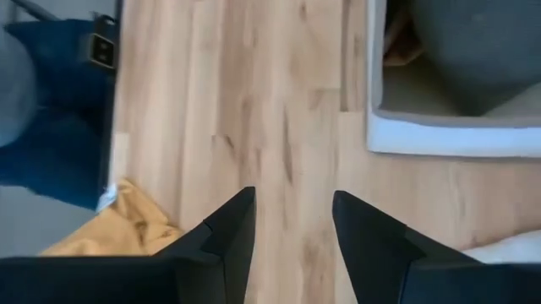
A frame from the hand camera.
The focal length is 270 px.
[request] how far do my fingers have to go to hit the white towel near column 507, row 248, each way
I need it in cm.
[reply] right 23.0 / down 13.2 / forward 12.8
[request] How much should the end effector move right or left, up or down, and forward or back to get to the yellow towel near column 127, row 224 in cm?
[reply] left 20.9 / down 16.6 / forward 21.8
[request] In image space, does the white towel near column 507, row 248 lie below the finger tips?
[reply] yes
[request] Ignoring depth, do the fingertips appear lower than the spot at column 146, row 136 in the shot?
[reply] yes
